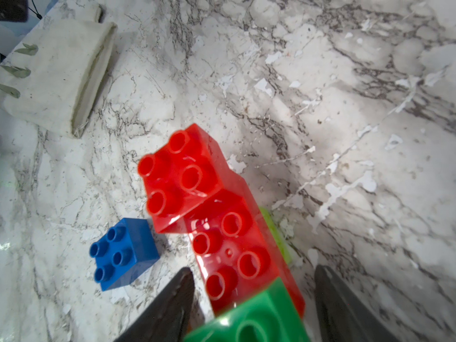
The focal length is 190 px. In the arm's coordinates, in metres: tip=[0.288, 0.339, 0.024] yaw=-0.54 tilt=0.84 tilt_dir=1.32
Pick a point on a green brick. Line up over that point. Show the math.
Green brick: at (264, 319)
Going straight down, the gripper lands at: (250, 279)
Error right in the picture ≈ 0.018 m
Error up in the picture ≈ -0.002 m
Picture right, in the arm's axes = (cos(yaw), sin(yaw)) = (cos(-0.54), sin(-0.54)) = (0.858, -0.514)
Picture up, in the arm's axes = (-sin(yaw), cos(yaw)) = (0.514, 0.858)
Move = error right × picture right + error up × picture up = 0.018 × (0.858, -0.514) + (-0.002) × (0.514, 0.858) = (0.014, -0.011) m
Goal = tip + move = (0.288, 0.339) + (0.014, -0.011) = (0.302, 0.328) m
Length of the move = √(0.014² + (-0.011)²) = 0.018 m
Lined up to begin with (within 0.02 m)? 0.018 < 0.02, so yes
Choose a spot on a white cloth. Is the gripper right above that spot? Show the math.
White cloth: at (66, 65)
Going straight down, the gripper lands at: (250, 279)
Error right in the picture ≈ -0.248 m
Error up in the picture ≈ 0.210 m
Picture right, in the arm's axes = (cos(yaw), sin(yaw)) = (cos(-0.54), sin(-0.54)) = (0.858, -0.514)
Picture up, in the arm's axes = (-sin(yaw), cos(yaw)) = (0.514, 0.858)
Move = error right × picture right + error up × picture up = -0.248 × (0.858, -0.514) + 0.210 × (0.514, 0.858) = (-0.105, 0.308) m
Goal = tip + move = (0.288, 0.339) + (-0.105, 0.308) = (0.183, 0.647) m
Length of the move = √((-0.105)² + 0.308²) = 0.325 m
Lined up (within 0.02 m)? 0.325 ≥ 0.02, so no
